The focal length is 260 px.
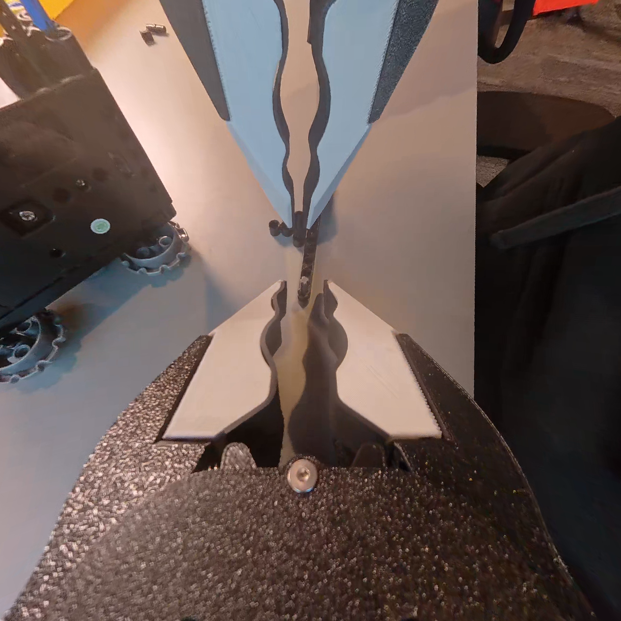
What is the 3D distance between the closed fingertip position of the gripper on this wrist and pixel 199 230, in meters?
0.09

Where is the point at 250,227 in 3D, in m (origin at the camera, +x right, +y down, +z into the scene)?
(-0.041, -0.057, 0.179)

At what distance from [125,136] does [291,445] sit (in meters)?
0.16

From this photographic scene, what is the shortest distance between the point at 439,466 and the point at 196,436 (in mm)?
56

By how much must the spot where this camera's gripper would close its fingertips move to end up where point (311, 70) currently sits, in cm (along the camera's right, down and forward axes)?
(0.1, -19.7, 7.7)

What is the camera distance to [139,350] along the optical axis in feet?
0.49

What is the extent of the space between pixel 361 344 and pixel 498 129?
1.203 ft

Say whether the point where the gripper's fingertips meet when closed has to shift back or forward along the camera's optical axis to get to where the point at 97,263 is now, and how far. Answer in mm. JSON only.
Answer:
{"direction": "back", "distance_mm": 22}

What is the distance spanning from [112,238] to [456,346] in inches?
7.66

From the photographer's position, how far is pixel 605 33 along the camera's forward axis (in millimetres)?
1476

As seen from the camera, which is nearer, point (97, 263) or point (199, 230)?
point (97, 263)

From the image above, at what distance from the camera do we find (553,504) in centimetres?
11.9

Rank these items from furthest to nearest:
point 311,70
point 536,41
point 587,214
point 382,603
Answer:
point 536,41, point 311,70, point 587,214, point 382,603

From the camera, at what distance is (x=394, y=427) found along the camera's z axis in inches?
2.57

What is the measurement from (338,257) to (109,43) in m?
0.28

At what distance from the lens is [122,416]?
0.07 m

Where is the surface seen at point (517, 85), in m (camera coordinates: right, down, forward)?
(1.035, -1.128, 1.306)

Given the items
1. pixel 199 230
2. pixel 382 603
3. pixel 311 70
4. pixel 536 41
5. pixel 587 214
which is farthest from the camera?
pixel 536 41

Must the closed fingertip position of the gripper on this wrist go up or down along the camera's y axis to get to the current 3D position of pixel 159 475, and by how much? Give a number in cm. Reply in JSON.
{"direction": "down", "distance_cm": 5.0}

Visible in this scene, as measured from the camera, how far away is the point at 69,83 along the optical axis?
82 mm

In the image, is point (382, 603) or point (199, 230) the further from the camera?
point (199, 230)

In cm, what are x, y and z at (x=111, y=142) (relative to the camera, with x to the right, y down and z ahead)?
(-7.6, -6.4, 10.0)

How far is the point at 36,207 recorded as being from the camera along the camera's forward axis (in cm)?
9.5

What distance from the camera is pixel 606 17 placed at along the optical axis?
1.53 m

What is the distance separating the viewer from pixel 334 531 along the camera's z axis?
0.146 feet

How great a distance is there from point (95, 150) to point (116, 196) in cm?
1.9

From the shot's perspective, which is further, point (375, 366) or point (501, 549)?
point (375, 366)
